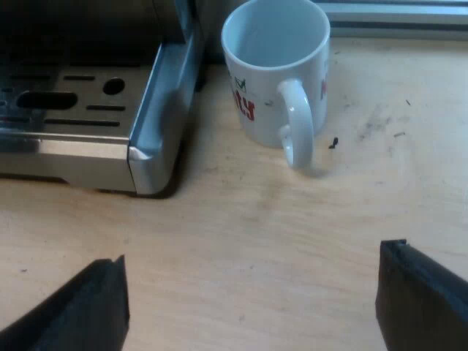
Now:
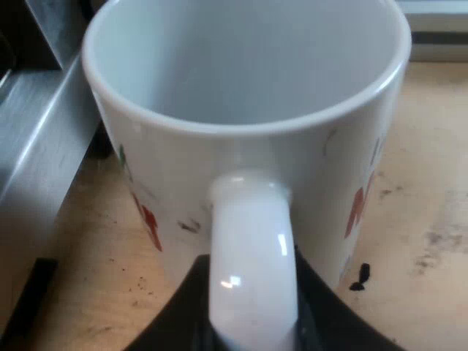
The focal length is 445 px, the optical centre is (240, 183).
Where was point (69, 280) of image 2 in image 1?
[192, 149]
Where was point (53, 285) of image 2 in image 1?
[184, 151]
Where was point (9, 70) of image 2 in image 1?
[161, 43]
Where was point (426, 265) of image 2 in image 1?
[364, 137]
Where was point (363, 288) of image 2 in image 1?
[334, 147]
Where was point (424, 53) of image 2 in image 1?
[371, 32]
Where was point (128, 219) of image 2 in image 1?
[216, 121]
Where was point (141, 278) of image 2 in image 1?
[228, 147]
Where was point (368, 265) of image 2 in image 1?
[337, 138]
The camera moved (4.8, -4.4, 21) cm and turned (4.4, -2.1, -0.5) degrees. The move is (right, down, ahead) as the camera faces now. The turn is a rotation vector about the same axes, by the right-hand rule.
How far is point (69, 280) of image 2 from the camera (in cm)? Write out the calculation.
In image 1: (192, 149)
Lens distortion: small
Corrected for the turn = (192, 149) rotated by (-4.4, 2.1, 0.5) degrees = (209, 183)
Disparity in x = 209 − 69 = 140 px
Pixels from centre = 209 − 240 = -31 px
Depth = (focal length × move right − pixels from centre × move ahead) / disparity = (445 × 4.8 − (-31) × 21) / 140 = (2136 − (-651)) / 140 = 2787 / 140 = 19.9 cm
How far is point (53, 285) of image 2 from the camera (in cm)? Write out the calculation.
In image 1: (184, 151)
Lens distortion: small
Corrected for the turn = (184, 151) rotated by (-4.4, 2.1, 0.5) degrees = (201, 185)
Disparity in x = 201 − 53 = 148 px
Pixels from centre = 201 − 240 = -39 px
Depth = (focal length × move right − pixels from centre × move ahead) / disparity = (445 × 4.8 − (-39) × 21) / 148 = (2136 − (-819)) / 148 = 2955 / 148 = 20.0 cm
